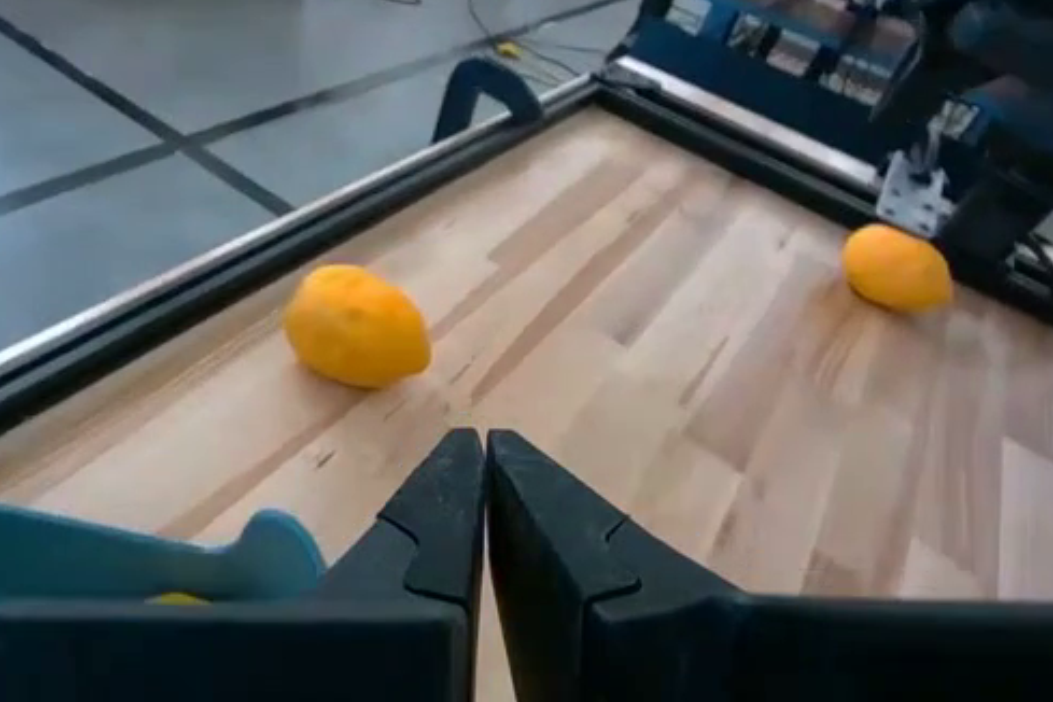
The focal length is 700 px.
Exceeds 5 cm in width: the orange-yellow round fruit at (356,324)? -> yep
